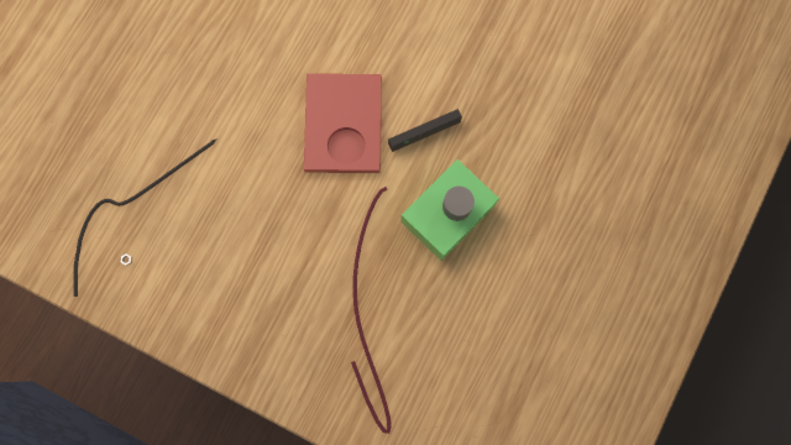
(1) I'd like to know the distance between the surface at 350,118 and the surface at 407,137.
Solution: 6.2 cm.
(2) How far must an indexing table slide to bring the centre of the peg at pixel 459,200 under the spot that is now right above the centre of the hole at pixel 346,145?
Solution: 12.6 cm.
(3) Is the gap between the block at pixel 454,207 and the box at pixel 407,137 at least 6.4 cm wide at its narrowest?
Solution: No.
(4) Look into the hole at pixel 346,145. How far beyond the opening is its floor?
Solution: 0.8 cm.
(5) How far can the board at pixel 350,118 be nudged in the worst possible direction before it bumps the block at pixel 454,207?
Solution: 5.0 cm.
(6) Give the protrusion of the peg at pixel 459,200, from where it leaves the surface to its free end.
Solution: 2.7 cm.
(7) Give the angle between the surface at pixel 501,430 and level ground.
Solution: 0°.
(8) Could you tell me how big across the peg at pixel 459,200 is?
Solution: 2.8 cm.
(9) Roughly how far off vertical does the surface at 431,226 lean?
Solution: 90°.
